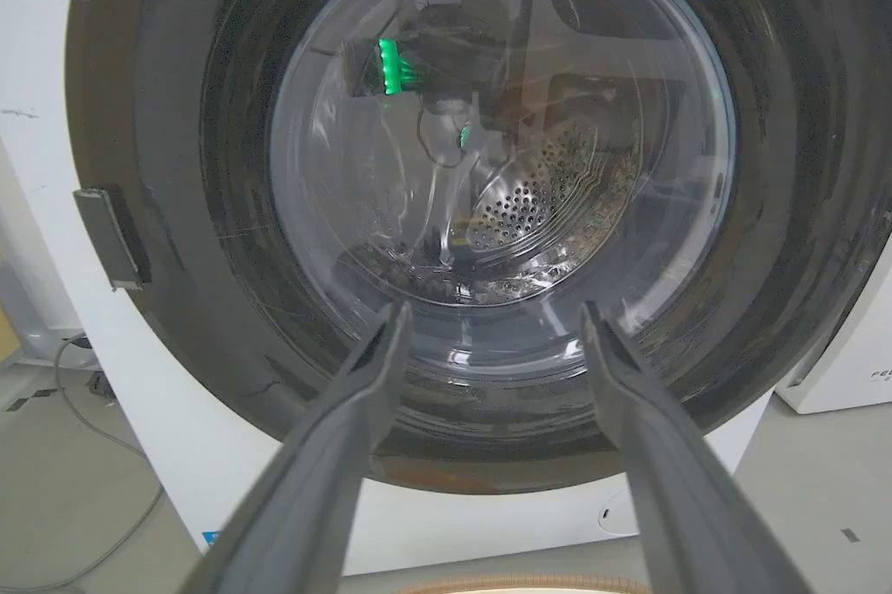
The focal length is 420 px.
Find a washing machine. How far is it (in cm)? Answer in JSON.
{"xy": [447, 190], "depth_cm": 33.1}
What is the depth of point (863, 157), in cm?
24.2
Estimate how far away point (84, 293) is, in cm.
28.2
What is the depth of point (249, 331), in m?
0.283
